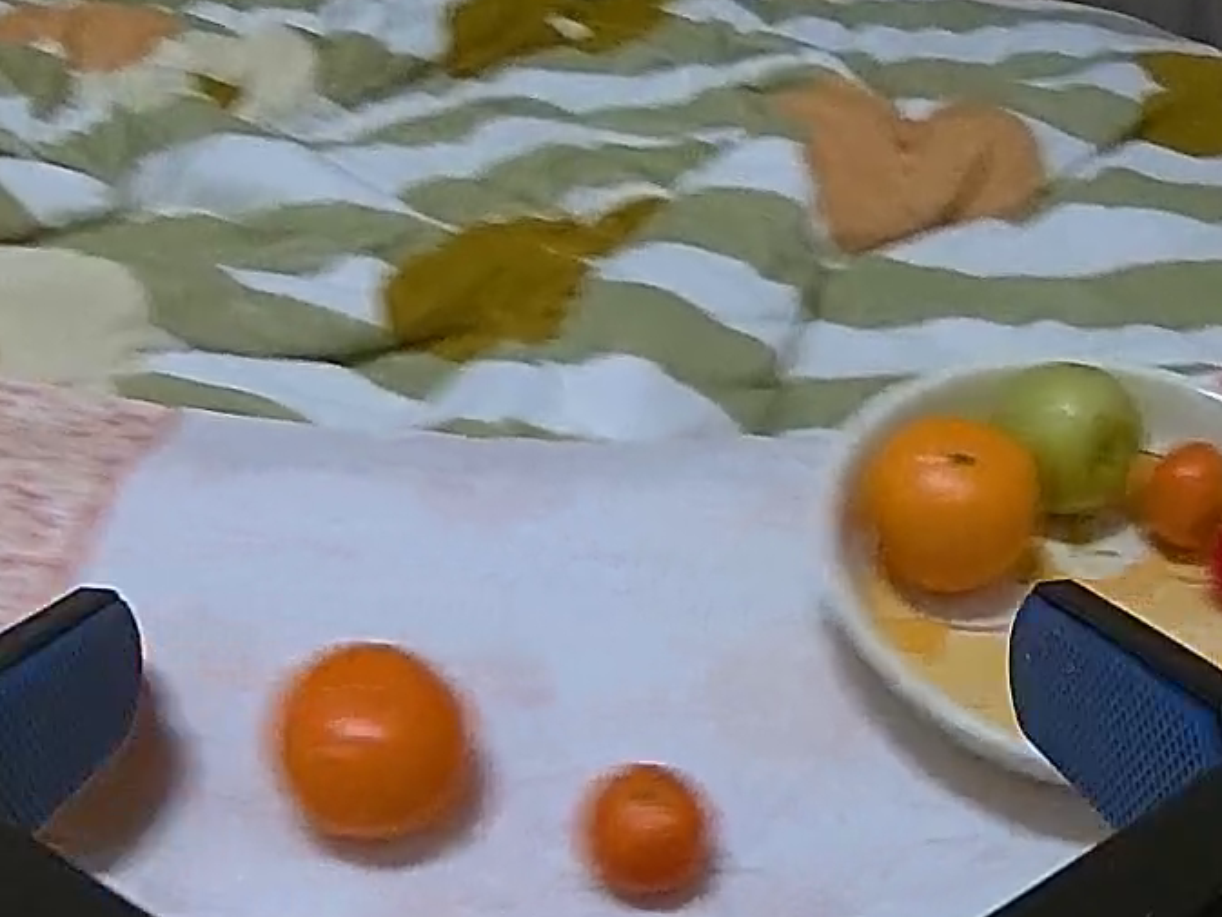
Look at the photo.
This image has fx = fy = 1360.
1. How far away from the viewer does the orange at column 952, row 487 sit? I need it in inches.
16.3 in.
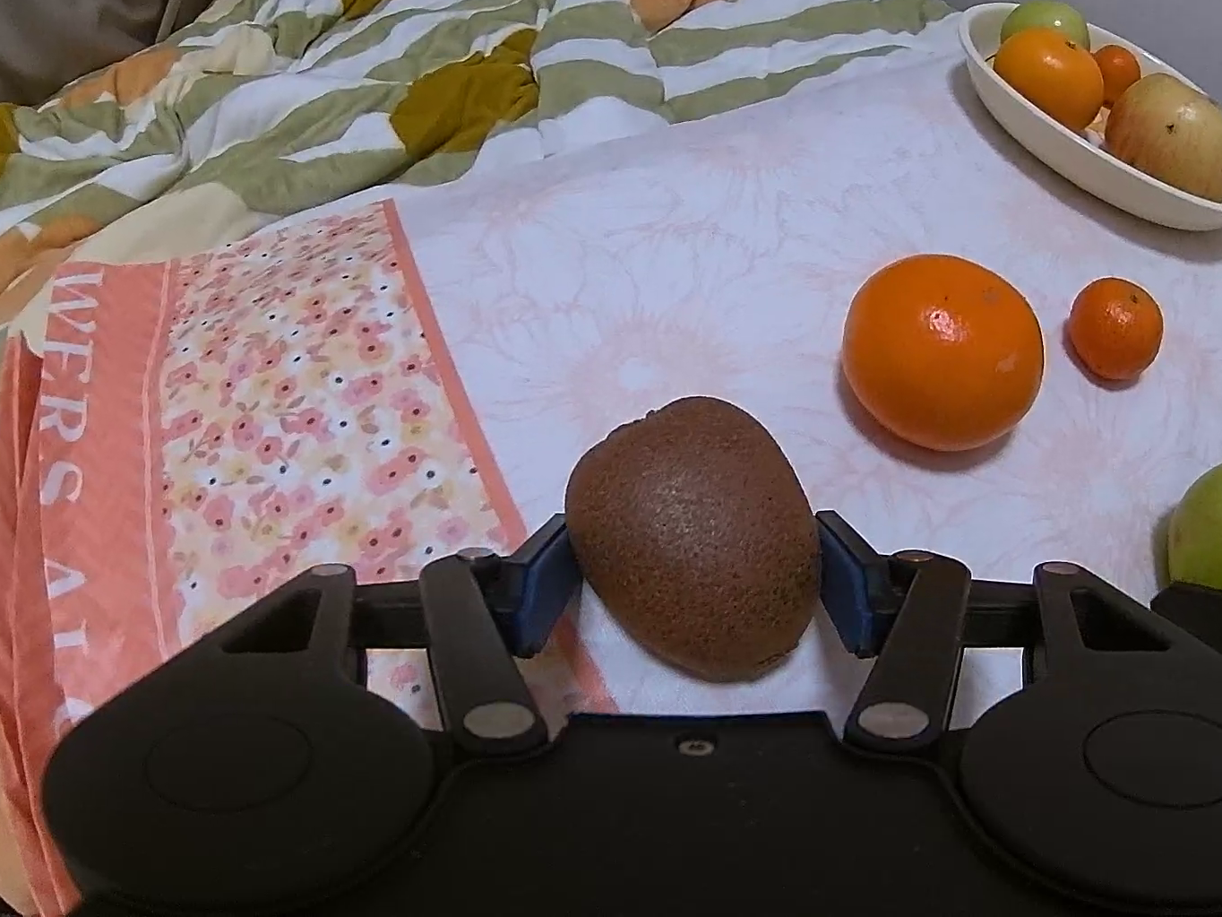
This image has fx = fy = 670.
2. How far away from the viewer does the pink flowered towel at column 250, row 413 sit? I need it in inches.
7.1 in.
